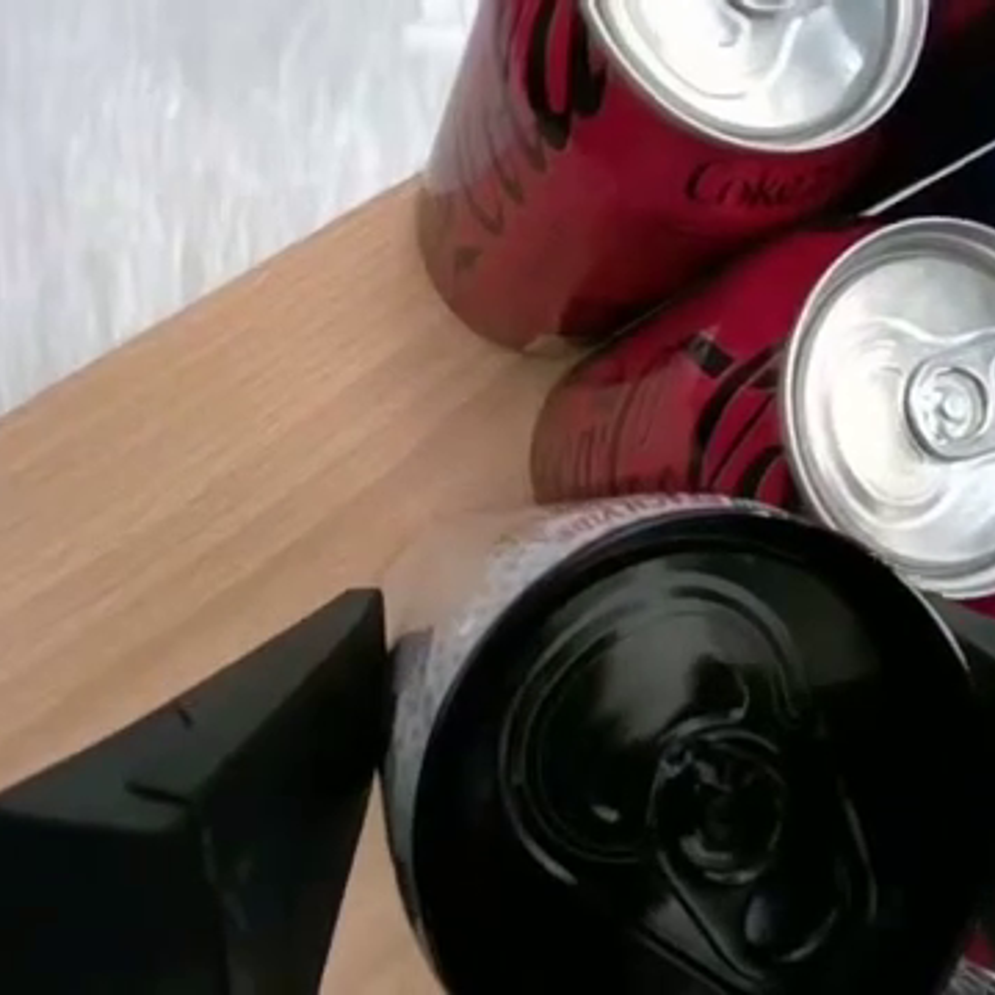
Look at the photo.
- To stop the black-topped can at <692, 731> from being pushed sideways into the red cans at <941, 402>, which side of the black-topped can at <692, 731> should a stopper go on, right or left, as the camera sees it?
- Right
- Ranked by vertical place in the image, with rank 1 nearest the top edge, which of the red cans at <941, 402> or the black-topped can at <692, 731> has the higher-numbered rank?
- The black-topped can
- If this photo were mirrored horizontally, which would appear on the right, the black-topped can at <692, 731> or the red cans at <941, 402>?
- The black-topped can
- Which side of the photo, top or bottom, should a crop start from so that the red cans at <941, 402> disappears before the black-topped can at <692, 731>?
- Top
